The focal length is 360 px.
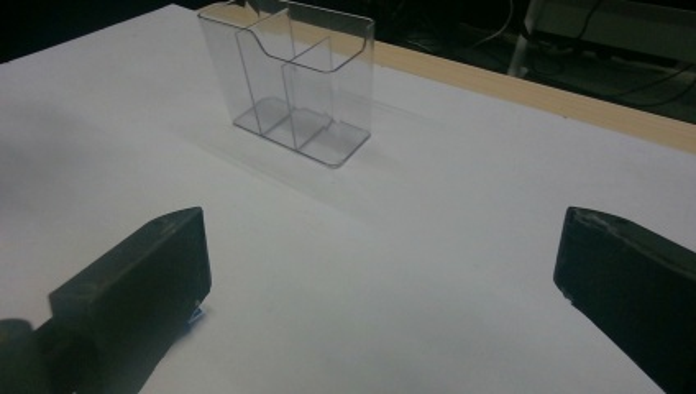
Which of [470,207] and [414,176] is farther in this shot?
[414,176]

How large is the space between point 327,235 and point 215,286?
3.11 inches

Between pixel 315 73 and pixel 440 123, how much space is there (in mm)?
146

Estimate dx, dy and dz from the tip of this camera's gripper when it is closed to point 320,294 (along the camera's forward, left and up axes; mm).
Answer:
(106, 25, -53)

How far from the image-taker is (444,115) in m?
0.344

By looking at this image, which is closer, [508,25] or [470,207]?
[470,207]

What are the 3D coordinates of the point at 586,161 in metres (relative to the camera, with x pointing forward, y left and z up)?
(0.294, -0.199, 0.029)

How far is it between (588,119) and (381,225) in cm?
27.8

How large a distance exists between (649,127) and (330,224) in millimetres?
346

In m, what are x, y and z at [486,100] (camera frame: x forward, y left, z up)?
(0.359, -0.141, 0.096)

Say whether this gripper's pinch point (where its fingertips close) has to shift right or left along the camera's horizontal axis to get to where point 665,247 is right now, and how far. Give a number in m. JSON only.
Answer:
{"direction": "right", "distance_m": 0.051}

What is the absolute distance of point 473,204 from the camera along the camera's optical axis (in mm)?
265

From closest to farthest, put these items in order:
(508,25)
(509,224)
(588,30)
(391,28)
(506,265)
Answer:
1. (506,265)
2. (509,224)
3. (588,30)
4. (508,25)
5. (391,28)

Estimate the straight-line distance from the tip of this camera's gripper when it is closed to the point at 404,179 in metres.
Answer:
0.178

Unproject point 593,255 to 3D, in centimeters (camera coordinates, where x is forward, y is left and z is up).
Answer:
(7.6, -5.3, -1.3)

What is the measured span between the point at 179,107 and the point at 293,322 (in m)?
0.271

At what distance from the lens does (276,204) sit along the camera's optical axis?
0.887ft

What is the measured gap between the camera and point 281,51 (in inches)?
11.96

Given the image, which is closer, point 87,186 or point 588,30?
point 87,186

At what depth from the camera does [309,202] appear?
0.270 meters

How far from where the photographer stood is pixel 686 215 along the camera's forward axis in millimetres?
253

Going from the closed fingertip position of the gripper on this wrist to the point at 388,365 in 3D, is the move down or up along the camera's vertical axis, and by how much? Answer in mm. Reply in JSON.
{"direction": "down", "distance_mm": 83}

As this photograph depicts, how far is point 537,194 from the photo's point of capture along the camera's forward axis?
0.887ft

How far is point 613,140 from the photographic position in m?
0.312

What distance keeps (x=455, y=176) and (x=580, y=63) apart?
72.79 inches

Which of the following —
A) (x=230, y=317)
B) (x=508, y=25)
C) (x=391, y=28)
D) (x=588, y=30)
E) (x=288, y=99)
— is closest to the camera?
(x=230, y=317)

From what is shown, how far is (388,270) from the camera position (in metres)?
0.229
